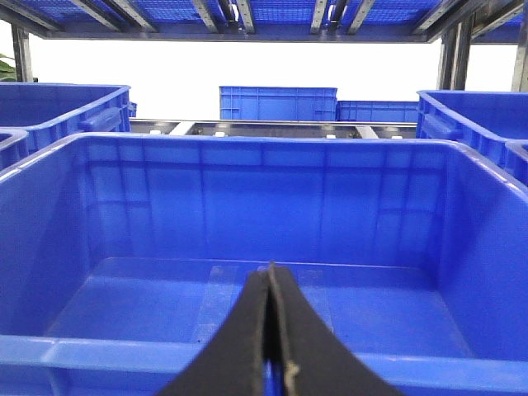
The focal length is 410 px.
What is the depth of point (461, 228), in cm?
41.1
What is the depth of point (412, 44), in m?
2.101
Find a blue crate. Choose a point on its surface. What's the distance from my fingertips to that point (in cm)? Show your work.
Where the fingertips would meet: at (271, 300), depth ~ 11.7 cm
Blue crate: at (275, 103), depth ~ 150.7 cm
Ahead = object depth - fingertip depth = 150.7 - 11.7 = 139.0 cm
Right of the fingertips ~ 5.1 cm
Down from the fingertips ~ -34.8 cm
Straight-line distance = sqrt(ahead**2 + right**2 + down**2) = sqrt(139.0**2 + 5.1**2 + (-34.8)**2) = 143.4 cm
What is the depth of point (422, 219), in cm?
47.6
